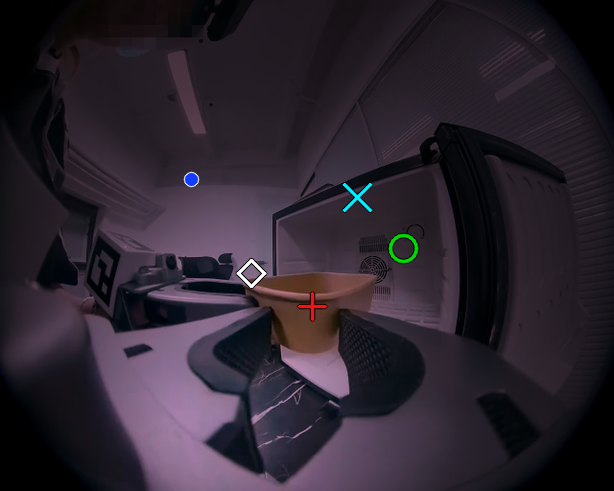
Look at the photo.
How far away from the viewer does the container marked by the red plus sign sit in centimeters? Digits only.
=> 9
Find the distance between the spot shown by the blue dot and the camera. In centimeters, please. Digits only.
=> 224
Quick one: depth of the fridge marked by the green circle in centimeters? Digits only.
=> 34
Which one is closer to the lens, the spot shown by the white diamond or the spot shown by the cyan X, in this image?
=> spot shown by the cyan X
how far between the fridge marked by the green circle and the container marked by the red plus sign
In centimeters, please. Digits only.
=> 36
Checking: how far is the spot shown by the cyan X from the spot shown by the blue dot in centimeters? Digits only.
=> 328
